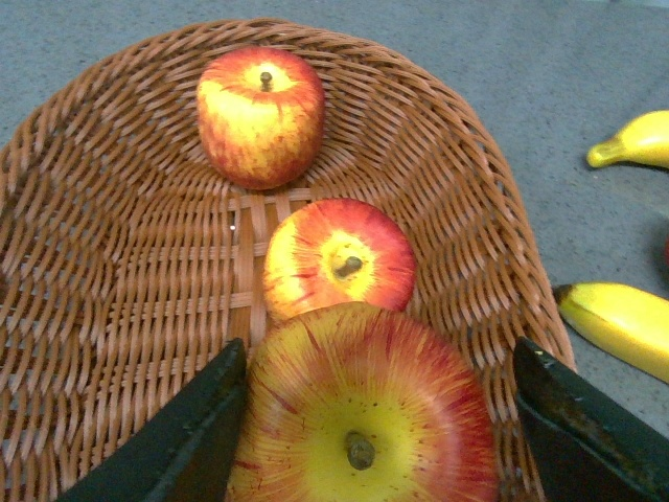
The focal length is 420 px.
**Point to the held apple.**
(367, 418)

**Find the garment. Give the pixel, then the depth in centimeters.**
This photo doesn't show any garment.

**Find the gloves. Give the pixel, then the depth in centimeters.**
I can't tell, because I don't see any gloves.

